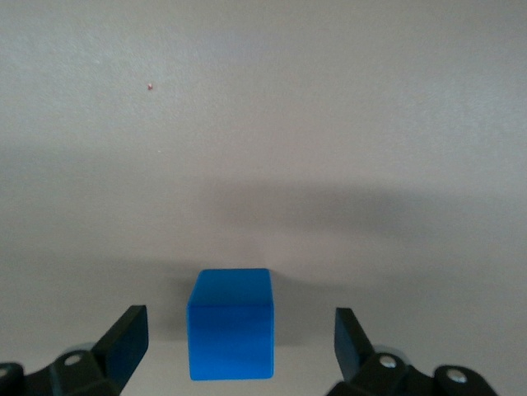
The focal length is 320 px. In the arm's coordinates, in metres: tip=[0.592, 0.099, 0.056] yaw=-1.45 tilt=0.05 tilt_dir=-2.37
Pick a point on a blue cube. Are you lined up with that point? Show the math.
Blue cube: pixel (231, 323)
Going straight down, the gripper lands at: (245, 300)
Offset right in the image ≈ -0.007 m
Offset up in the image ≈ -0.011 m
Image right, in the arm's axes = (cos(yaw), sin(yaw)) = (cos(-1.45), sin(-1.45)) = (0.121, -0.993)
Image up, in the arm's axes = (-sin(yaw), cos(yaw)) = (0.993, 0.121)
Move = offset right * image right + offset up * image up = -0.007 * (0.121, -0.993) + (-0.011) * (0.993, 0.121) = (-0.012, 0.006) m
Goal = tip + move = (0.592, 0.099) + (-0.012, 0.006) = (0.580, 0.105) m
Length of the move = sqrt((-0.012)^2 + 0.006^2) = 0.013 m
Lined up (within 0.02 m)? 0.013 < 0.02, so yes
